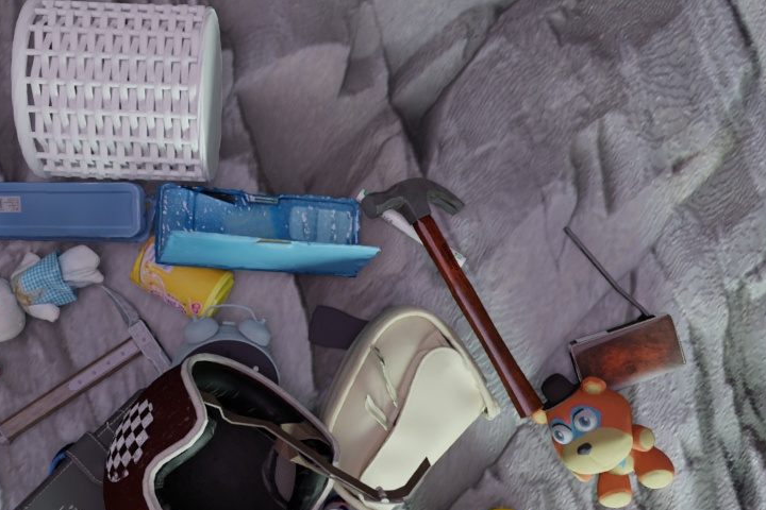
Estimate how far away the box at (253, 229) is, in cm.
105.8
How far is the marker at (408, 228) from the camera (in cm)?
113.9
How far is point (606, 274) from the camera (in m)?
1.141
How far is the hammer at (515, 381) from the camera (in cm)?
109.7
